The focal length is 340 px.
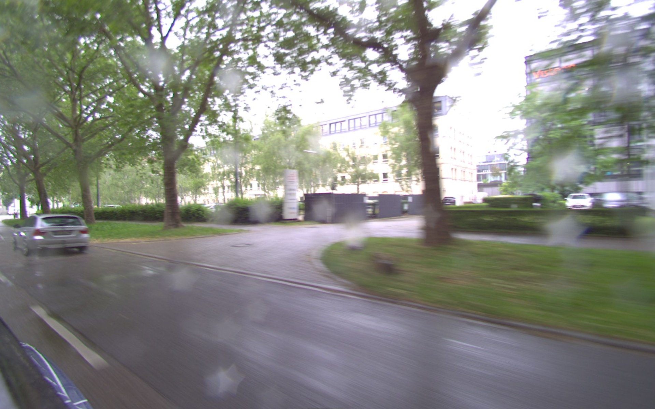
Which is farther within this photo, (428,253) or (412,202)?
(412,202)

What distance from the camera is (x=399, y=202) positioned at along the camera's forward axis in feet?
92.6

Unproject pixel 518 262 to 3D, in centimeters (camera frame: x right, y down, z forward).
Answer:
(395, 116, 687)

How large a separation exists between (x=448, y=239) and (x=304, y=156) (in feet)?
105

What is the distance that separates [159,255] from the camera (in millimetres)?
10841

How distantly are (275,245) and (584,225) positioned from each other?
10.1 meters

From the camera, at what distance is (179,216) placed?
1906 cm

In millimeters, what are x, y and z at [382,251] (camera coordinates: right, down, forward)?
(1452, 1137, 8264)

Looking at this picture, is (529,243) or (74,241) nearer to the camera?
(529,243)

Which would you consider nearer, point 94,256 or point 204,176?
point 94,256

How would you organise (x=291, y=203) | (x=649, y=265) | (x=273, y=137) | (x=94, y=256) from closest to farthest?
(x=649, y=265) → (x=94, y=256) → (x=291, y=203) → (x=273, y=137)

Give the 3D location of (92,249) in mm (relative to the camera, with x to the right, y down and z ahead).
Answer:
(-7936, 1550, 11776)

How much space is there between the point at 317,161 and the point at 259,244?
29.3 meters

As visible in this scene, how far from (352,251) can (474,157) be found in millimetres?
71994

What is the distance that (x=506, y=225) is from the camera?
12.4 m

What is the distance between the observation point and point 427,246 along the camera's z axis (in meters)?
8.44

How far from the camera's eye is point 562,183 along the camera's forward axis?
3976 cm

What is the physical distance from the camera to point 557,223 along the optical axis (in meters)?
11.5

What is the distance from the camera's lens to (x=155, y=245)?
43.6 ft

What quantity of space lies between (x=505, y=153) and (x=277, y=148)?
85.7ft

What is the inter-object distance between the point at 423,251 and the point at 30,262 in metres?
10.4

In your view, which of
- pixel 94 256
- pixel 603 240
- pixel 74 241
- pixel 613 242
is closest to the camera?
pixel 613 242

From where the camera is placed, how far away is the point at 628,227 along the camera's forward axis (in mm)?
10284
